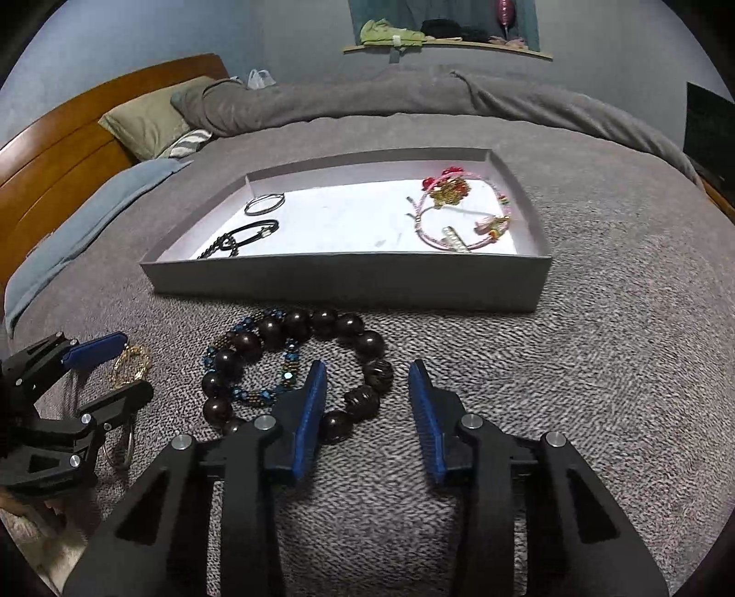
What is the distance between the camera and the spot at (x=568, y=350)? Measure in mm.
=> around 107mm
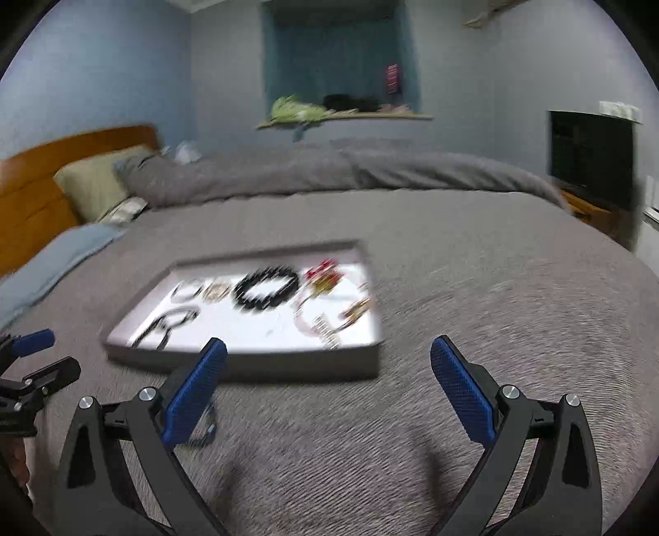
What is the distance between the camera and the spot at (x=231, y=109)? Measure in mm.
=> around 1942mm
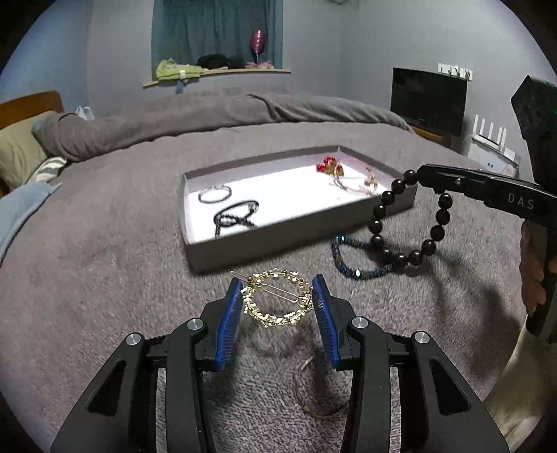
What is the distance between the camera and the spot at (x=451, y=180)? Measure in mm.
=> around 125mm
